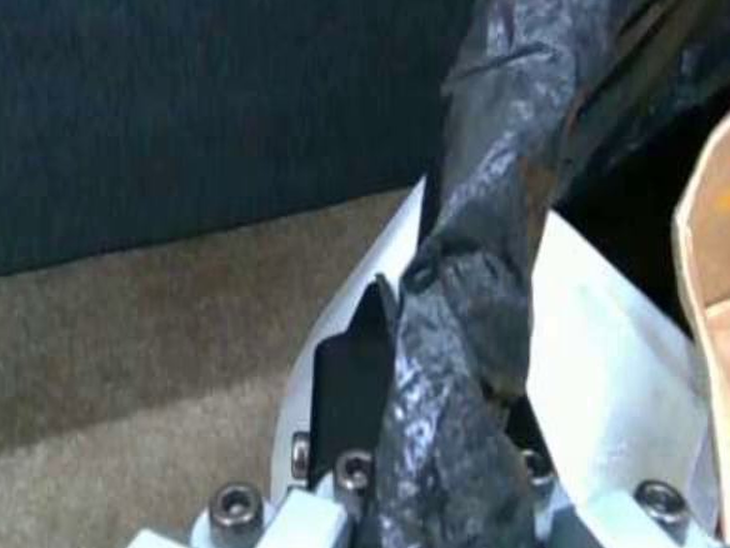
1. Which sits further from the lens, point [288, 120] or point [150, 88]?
point [288, 120]
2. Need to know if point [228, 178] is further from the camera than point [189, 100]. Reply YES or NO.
YES
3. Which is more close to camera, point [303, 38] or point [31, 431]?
point [303, 38]
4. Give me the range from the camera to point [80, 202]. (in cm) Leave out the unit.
22.5
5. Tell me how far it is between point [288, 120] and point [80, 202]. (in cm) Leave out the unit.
8.1
